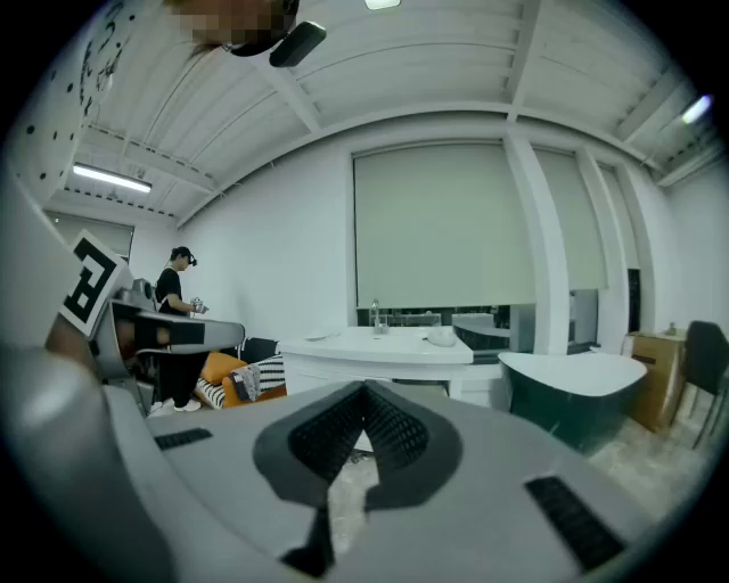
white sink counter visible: yes
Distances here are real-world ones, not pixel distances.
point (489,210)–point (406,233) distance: 2.4ft
